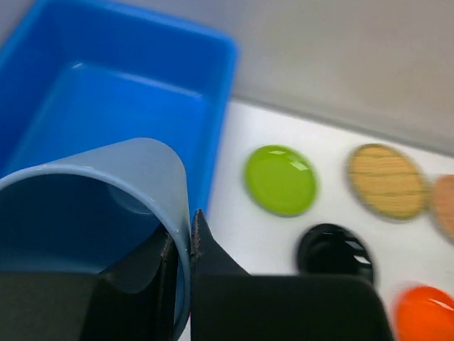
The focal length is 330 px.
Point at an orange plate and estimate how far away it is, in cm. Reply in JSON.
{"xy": [428, 317], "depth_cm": 55.0}
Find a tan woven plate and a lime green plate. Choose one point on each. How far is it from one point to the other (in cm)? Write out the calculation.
Tan woven plate: at (386, 180), depth ≈ 67.2 cm
Lime green plate: at (281, 182), depth ≈ 63.0 cm
Gap across the image ≈ 23.1 cm
Depth gap = 67.2 − 63.0 = 4.2 cm
Straight-line distance = √(gap across the image² + depth gap²) = √(23.1² + 4.2²) = 23.5 cm
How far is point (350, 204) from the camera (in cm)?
63.8
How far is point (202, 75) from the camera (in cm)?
66.8
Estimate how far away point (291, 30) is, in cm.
58.8
